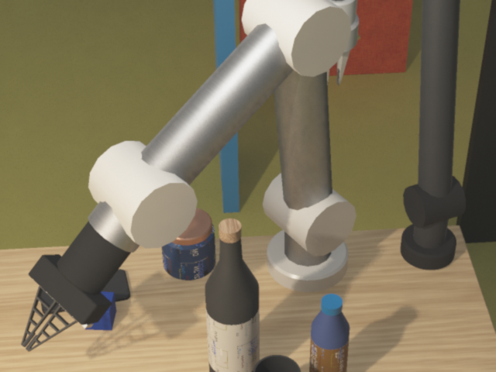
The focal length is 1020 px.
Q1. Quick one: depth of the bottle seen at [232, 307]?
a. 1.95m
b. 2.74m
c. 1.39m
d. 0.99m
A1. c. 1.39m

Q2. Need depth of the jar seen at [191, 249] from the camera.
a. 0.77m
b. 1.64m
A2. b. 1.64m

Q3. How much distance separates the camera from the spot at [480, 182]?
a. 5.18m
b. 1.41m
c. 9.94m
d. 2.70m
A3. d. 2.70m

